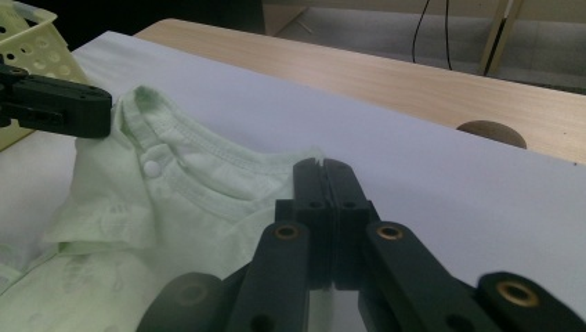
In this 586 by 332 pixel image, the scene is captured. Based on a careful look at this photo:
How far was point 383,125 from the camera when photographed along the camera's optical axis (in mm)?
231

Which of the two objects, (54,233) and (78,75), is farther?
(78,75)

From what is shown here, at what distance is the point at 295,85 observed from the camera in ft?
0.940

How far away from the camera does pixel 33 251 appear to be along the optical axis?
0.681 ft

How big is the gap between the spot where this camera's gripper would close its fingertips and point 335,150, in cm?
11.4

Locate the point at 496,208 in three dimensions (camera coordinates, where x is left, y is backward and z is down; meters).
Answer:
(-0.117, -0.171, 0.024)

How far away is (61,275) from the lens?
17.3 cm

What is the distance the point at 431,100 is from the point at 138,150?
24.1 centimetres

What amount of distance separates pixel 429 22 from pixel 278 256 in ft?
4.723

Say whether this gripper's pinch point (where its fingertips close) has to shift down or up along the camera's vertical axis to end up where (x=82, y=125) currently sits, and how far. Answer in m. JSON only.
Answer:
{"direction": "up", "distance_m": 0.027}

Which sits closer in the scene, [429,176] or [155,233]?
[155,233]

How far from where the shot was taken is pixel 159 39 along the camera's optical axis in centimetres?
46.9

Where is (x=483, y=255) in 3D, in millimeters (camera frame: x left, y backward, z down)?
(-99, -155, 47)

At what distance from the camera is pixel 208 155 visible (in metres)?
0.174

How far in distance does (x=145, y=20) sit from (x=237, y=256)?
914mm

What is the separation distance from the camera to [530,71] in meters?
1.219

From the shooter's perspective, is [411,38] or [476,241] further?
[411,38]

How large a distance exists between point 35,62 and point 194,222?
27.1 cm

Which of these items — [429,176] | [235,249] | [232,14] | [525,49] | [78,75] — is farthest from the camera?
[525,49]

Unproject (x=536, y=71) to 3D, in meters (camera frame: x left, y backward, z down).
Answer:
(-0.993, -1.211, -0.383)

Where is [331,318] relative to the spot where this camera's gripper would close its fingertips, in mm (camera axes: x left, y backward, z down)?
(-8, -20, 61)

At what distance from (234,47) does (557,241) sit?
38.6cm

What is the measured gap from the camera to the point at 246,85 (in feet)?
0.988

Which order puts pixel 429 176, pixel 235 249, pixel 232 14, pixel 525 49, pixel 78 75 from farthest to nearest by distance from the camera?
pixel 525 49 → pixel 232 14 → pixel 78 75 → pixel 429 176 → pixel 235 249

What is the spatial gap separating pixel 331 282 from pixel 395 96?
241 millimetres

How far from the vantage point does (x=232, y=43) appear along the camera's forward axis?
414 mm

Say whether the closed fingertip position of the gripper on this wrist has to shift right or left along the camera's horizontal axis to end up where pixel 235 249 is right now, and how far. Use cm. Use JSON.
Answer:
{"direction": "left", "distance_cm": 3.9}
